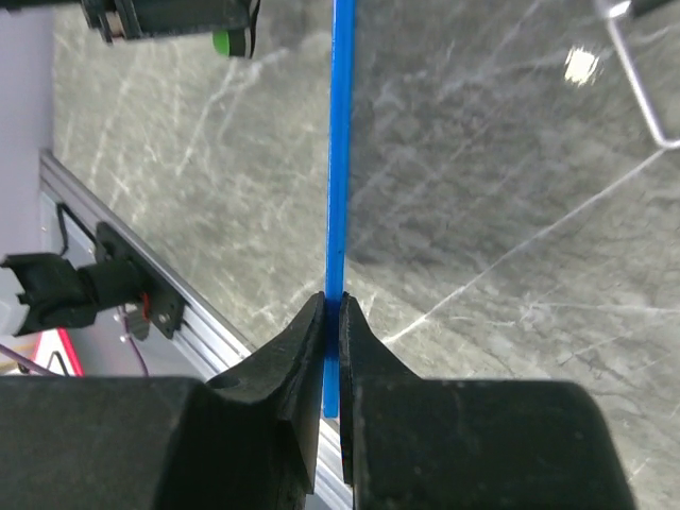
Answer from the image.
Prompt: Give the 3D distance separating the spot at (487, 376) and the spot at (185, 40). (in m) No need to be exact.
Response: approx. 0.41 m

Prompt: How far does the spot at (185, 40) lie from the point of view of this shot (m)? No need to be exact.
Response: approx. 0.41 m

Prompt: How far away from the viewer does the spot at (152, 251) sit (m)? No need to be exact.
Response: approx. 0.53 m

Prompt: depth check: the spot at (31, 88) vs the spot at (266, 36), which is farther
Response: the spot at (31, 88)

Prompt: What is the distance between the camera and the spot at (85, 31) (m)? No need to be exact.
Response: approx. 0.51 m

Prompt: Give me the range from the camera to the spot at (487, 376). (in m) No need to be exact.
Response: approx. 0.30 m

